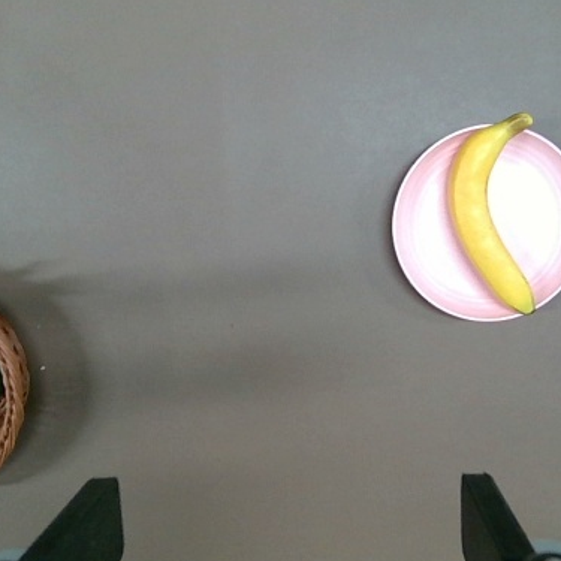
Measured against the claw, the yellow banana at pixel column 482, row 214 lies right.
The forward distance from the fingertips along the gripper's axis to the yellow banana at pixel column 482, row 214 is 40.1 cm.
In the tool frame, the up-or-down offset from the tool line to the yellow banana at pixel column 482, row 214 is 7.1 cm up.
